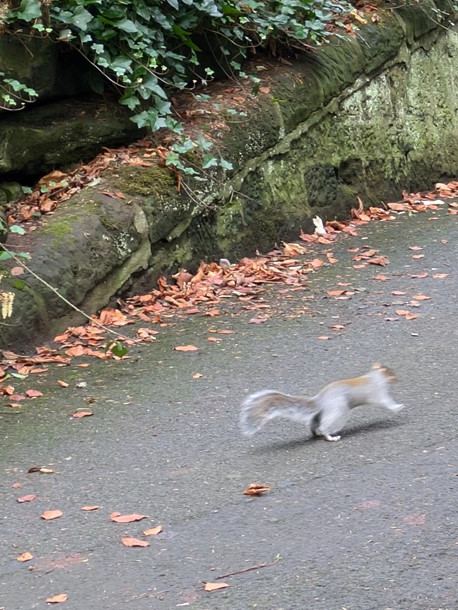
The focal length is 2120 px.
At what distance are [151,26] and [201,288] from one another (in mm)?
2369

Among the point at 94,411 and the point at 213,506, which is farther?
the point at 94,411

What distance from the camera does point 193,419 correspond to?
38.1 ft

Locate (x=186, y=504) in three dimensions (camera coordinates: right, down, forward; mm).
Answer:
(-191, 895, 9503)

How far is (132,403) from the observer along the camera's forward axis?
40.0 ft

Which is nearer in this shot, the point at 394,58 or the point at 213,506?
the point at 213,506

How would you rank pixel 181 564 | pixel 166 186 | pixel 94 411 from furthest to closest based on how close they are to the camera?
pixel 166 186, pixel 94 411, pixel 181 564

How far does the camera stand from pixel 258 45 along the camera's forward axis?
19.6 m

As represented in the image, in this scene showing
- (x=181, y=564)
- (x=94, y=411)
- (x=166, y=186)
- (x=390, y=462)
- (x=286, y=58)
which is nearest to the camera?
(x=181, y=564)

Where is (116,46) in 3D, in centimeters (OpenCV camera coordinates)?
(-90, -206, 1688)

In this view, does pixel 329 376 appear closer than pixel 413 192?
Yes

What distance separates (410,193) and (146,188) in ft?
19.4

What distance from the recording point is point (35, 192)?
16.3 meters

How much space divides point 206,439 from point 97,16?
6259 mm

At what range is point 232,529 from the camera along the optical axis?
29.1 ft

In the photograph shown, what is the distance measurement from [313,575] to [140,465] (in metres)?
2.68

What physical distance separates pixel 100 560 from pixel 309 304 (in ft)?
23.1

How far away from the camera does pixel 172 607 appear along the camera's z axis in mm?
7701

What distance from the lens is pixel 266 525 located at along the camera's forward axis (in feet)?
29.2

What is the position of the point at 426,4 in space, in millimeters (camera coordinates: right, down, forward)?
(2087, -3176, 22399)

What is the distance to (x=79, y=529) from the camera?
9178mm

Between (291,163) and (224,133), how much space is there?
1363mm

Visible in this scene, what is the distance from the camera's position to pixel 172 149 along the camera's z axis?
17.0 m
